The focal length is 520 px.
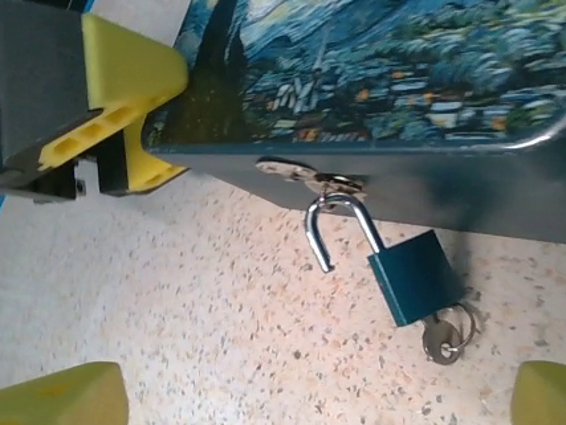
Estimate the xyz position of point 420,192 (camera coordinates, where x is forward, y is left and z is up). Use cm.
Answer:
(13.9, -3.7, 0.5)

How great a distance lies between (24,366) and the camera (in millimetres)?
421

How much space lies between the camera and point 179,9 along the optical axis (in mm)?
440

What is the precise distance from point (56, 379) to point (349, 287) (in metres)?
0.13

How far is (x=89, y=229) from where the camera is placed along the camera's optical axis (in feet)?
1.37

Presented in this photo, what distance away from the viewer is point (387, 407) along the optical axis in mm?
175

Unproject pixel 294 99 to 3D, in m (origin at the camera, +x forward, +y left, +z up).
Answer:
(0.144, -0.003, 0.031)

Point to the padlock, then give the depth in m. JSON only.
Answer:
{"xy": [412, 280], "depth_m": 0.158}

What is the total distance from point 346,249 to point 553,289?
84 millimetres

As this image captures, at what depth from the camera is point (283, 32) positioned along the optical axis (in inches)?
6.33

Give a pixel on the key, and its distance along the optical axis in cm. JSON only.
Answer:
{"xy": [450, 334], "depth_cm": 16.7}

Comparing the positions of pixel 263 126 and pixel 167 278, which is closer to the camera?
pixel 263 126

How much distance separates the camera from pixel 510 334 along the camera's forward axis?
0.502ft

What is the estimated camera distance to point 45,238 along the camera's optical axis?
0.49 metres

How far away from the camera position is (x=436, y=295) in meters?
0.16

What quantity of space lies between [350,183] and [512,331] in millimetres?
66

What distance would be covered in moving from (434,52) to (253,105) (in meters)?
0.06

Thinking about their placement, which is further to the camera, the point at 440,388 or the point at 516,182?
the point at 440,388
